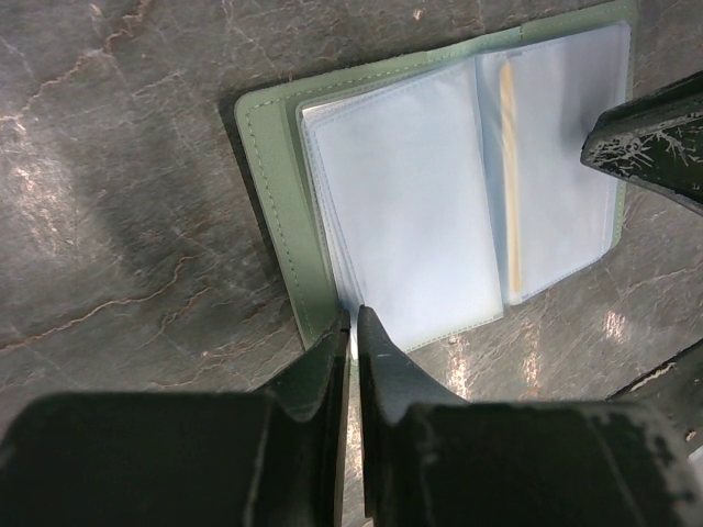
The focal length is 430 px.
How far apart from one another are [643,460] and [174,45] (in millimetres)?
120

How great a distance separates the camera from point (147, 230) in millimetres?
116

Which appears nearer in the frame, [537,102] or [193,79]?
[193,79]

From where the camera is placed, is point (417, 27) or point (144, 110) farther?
point (417, 27)

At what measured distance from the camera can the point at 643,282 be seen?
0.770 feet

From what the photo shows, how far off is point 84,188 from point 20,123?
1.8 cm

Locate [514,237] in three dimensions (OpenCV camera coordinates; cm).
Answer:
(6.1, -1.1, 16.7)

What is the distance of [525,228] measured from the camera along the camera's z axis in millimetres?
169

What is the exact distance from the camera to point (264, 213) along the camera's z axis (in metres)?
0.129

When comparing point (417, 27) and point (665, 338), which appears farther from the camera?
point (665, 338)

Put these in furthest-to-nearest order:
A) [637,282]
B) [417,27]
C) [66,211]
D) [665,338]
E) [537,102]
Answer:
[665,338] > [637,282] > [537,102] > [417,27] > [66,211]

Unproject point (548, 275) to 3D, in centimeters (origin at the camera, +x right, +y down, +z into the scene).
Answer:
(8.2, 0.4, 18.5)

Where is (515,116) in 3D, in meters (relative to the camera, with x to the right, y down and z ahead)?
(0.055, -0.052, 0.149)

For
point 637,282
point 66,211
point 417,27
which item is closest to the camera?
point 66,211

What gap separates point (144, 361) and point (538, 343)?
174 millimetres

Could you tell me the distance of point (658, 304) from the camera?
250 mm

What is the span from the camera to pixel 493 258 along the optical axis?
0.167 metres

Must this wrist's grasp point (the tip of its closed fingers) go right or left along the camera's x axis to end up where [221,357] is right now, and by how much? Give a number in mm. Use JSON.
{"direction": "left", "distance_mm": 42}

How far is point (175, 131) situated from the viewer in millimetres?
111

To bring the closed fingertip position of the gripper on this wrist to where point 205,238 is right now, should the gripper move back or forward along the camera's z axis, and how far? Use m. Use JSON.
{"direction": "back", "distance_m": 0.025}

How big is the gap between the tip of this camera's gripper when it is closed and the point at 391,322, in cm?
1.6

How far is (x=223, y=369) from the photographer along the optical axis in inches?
5.52

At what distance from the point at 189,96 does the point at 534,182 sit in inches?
4.84

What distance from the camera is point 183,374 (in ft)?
0.442

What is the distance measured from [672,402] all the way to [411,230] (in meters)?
0.277

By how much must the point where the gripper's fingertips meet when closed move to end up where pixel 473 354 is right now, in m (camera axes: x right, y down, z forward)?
(0.054, 0.020, 0.043)
